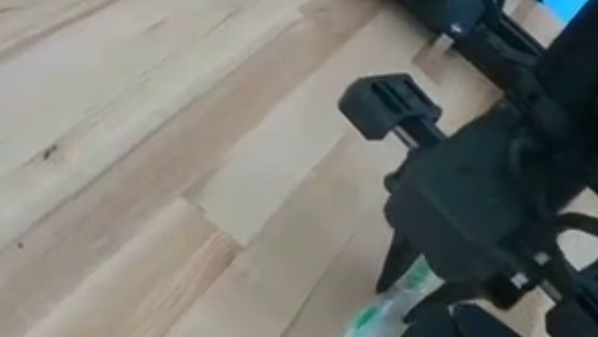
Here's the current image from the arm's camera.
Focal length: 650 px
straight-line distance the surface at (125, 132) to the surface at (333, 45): 18.1 centimetres
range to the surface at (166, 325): 31.4 centimetres
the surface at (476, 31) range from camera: 54.4 centimetres
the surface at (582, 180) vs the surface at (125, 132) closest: the surface at (582, 180)
